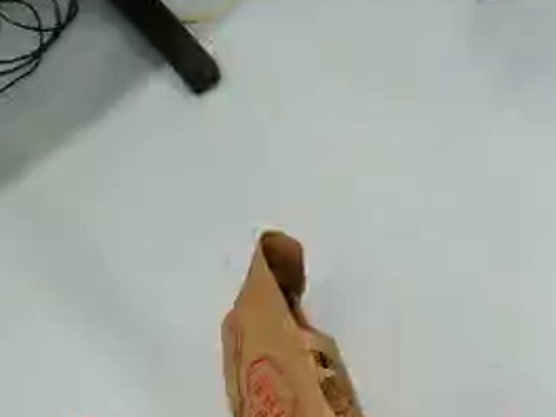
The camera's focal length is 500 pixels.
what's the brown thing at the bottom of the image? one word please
bag
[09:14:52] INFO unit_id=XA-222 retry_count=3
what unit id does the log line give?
the unit id in the log line is XA-222.
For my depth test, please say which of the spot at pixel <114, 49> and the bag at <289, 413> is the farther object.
Out of the spot at pixel <114, 49> and the bag at <289, 413>, the one further from the camera is the spot at pixel <114, 49>.
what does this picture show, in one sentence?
it shows a brown paper bag with red print on a pale, mostly bare surface, with a black bar-like object and some dark cables near the top left.
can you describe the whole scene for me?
a brown paper bag with red printing sits at the bottom of the view, on a plain pale surface. up at the top left there's a long black object with a rounded end, next to some loops of thin black cable. most of the rest of the surface is empty, with a soft shadow on the left.
